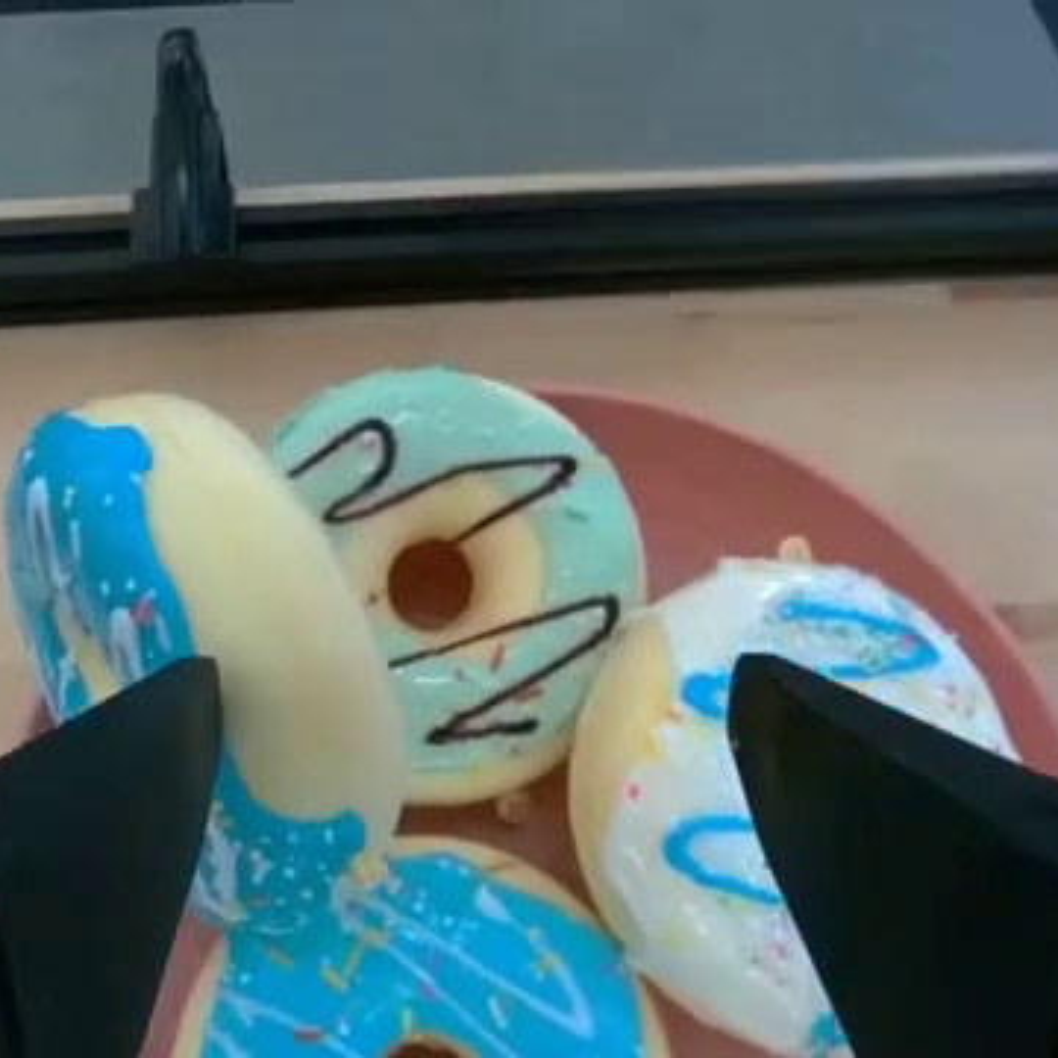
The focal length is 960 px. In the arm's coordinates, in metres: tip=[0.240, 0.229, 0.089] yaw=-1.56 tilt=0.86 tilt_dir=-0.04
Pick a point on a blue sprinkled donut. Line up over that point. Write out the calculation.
Blue sprinkled donut: at (404, 971)
Spot straight below the gripper: (433, 831)
Offset right in the image ≈ -0.005 m
Offset up in the image ≈ -0.023 m
Image right, in the arm's axes = (cos(yaw), sin(yaw)) = (cos(-1.56), sin(-1.56)) = (0.011, -1.000)
Image up, in the arm's axes = (-sin(yaw), cos(yaw)) = (1.000, 0.011)
Move = offset right · image right + offset up · image up = -0.005 · (0.011, -1.000) + (-0.023) · (1.000, 0.011) = (-0.023, 0.005) m
Goal = tip + move = (0.240, 0.229) + (-0.023, 0.005) = (0.217, 0.234) m
Distance to move = √((-0.023)² + 0.005²) = 0.024 m
Lined up to begin with (within 0.02 m)? 0.024 ≥ 0.02, so no
